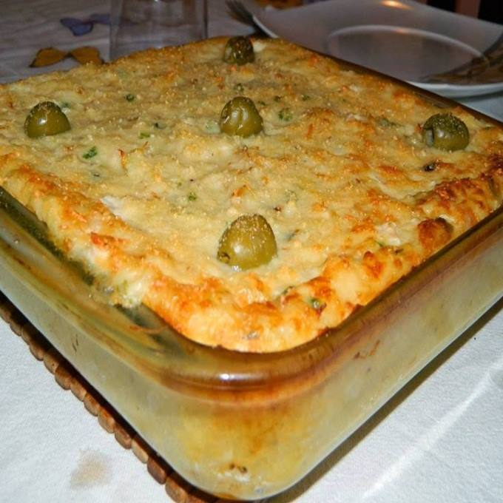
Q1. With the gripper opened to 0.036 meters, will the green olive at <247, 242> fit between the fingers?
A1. yes

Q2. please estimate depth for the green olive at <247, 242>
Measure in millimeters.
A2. 348

